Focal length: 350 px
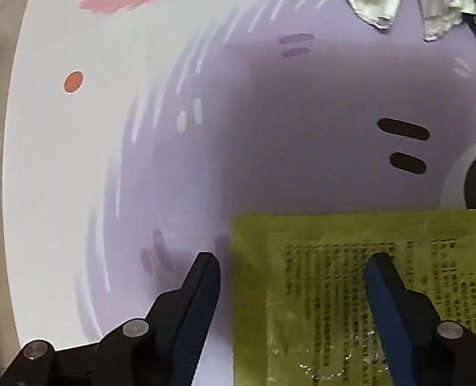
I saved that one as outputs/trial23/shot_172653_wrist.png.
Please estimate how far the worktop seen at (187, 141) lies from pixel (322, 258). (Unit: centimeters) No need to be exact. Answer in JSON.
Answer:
{"value_cm": 6}
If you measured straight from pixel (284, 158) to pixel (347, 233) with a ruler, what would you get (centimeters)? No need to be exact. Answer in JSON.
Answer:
{"value_cm": 3}
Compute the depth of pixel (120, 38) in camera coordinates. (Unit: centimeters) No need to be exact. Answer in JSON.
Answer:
{"value_cm": 15}
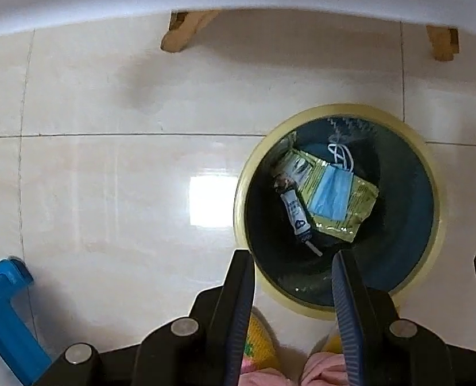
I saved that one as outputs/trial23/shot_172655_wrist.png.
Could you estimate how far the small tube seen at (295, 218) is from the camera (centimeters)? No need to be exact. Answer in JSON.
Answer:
{"value_cm": 57}
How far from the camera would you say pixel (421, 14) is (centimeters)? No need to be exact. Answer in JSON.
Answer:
{"value_cm": 11}
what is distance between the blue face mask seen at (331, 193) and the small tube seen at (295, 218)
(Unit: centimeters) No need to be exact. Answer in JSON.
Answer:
{"value_cm": 7}
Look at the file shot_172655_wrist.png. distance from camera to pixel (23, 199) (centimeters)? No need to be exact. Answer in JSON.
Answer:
{"value_cm": 67}
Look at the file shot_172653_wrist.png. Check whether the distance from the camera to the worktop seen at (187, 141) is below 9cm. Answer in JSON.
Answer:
{"value": false}
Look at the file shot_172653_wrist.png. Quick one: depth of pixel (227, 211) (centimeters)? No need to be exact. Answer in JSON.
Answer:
{"value_cm": 12}
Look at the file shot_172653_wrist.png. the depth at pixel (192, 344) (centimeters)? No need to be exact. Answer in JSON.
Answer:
{"value_cm": 9}
